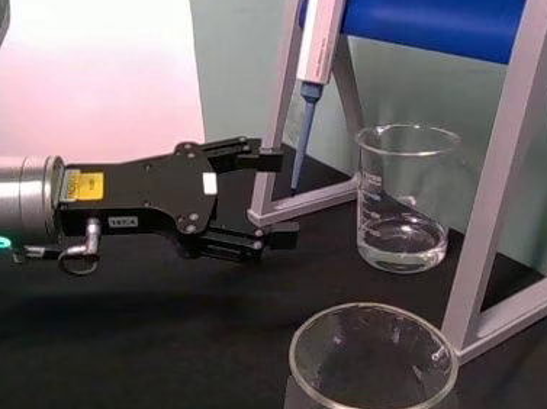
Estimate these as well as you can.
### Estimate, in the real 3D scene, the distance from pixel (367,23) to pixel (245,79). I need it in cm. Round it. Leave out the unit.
47

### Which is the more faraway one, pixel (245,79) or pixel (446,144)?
pixel (245,79)

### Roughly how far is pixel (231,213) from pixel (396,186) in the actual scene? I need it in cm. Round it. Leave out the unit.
23

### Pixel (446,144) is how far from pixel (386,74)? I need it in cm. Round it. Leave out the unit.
15

